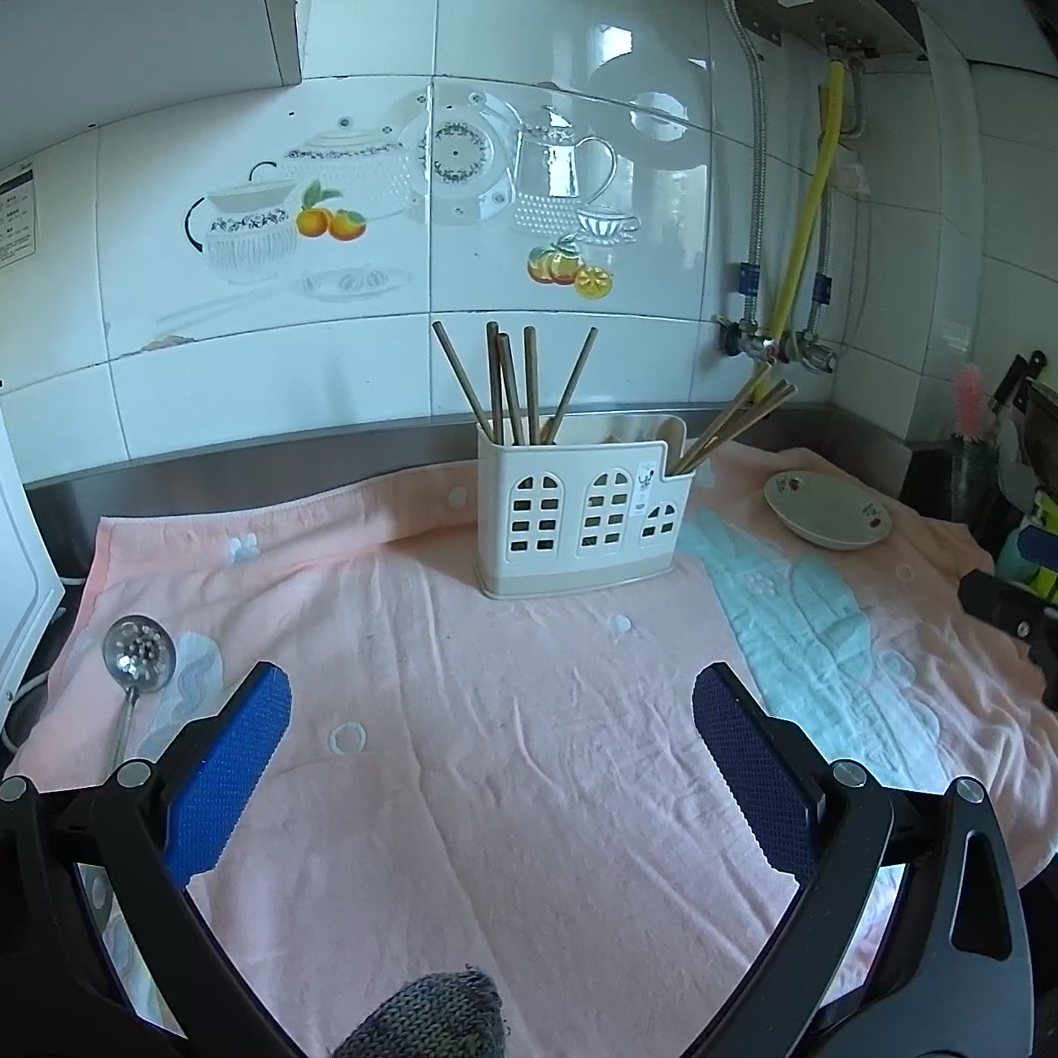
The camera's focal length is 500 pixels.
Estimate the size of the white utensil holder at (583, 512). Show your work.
True span ~ 15.8 cm
Edge pixels: (585, 413), (585, 589)
Span in pixels = 589 - 413 = 176 px
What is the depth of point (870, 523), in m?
0.527
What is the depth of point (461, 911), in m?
0.205
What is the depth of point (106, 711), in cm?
28.0
